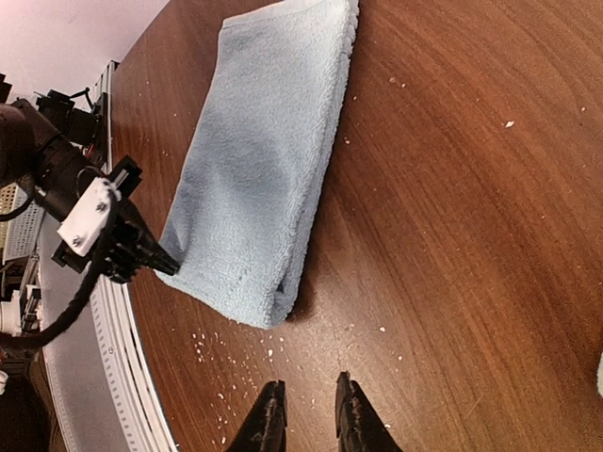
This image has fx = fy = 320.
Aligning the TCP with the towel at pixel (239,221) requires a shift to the left.
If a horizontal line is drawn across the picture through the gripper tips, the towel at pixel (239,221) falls above it.
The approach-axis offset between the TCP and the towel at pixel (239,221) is 168mm.
